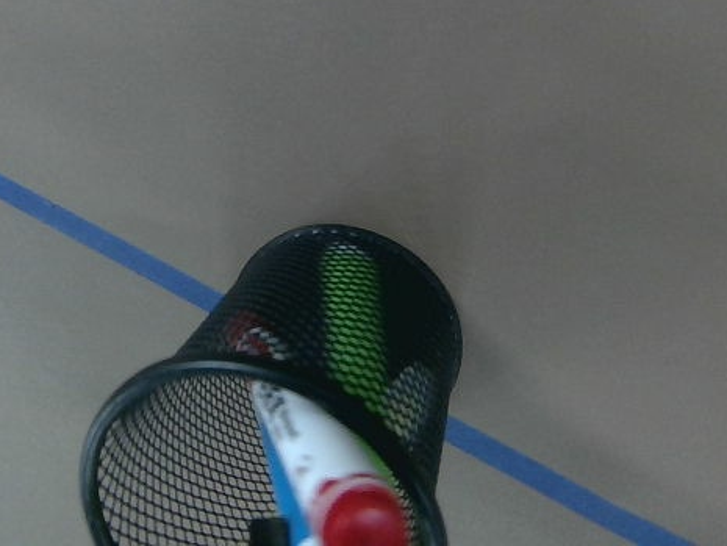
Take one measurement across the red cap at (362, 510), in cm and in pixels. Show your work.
Actual size: about 1.6 cm
Edges: (313, 510), (402, 510)
Size in pixels = 402 - 313 = 89 px
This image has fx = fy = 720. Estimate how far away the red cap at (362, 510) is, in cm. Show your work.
Distance from the camera = focal length * actual size / size in pixels = 720 * 1.6 / 89 = 12.9 cm
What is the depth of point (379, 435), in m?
0.149
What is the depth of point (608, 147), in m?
0.210
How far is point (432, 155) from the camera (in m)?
0.227
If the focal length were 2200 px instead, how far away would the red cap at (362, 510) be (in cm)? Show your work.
Distance from the camera = focal length * actual size / size in pixels = 2200 * 1.6 / 89 = 39.6 cm
